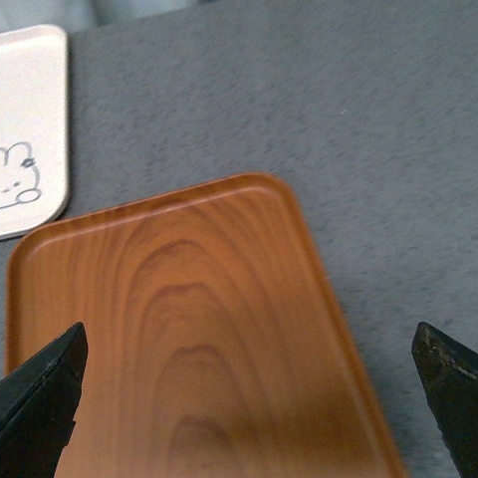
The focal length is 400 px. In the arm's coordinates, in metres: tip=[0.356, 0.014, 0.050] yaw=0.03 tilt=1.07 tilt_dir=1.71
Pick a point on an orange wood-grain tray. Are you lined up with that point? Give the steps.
Orange wood-grain tray: pixel (188, 329)
Spot straight below the gripper: (269, 414)
Offset right in the picture ≈ -0.048 m
Offset up in the picture ≈ 0.051 m
Picture right, in the arm's axes = (cos(yaw), sin(yaw)) = (cos(0.03), sin(0.03)) = (1.000, 0.030)
Picture up, in the arm's axes = (-sin(yaw), cos(yaw)) = (-0.030, 1.000)
Move = offset right × picture right + offset up × picture up = -0.048 × (1.000, 0.030) + 0.051 × (-0.030, 1.000) = (-0.050, 0.050) m
Target = tip + move = (0.356, 0.014) + (-0.050, 0.050) = (0.306, 0.064) m
Distance to move = √((-0.050)² + 0.050²) = 0.071 m
Lined up (within 0.02 m)? 0.071 ≥ 0.02, so no
